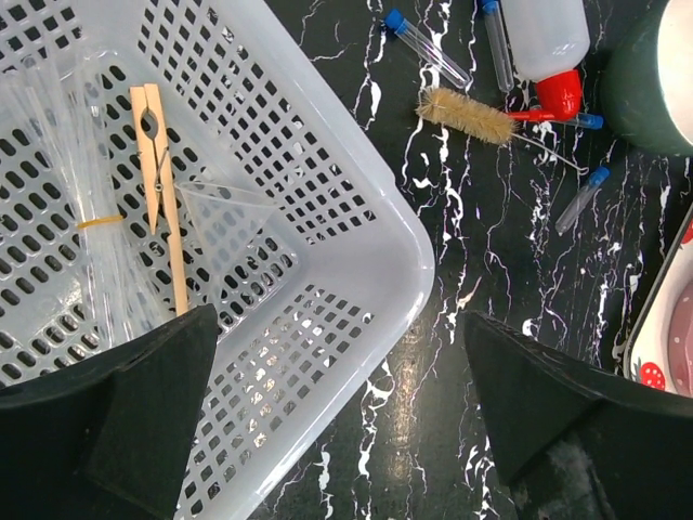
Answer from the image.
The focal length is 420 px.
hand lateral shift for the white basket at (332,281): left: 0.009 meters
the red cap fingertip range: 0.324 meters
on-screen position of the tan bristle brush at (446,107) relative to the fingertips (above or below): above
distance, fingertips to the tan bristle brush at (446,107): 0.251 meters
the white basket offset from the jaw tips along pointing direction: 0.089 meters
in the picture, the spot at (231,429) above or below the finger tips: below
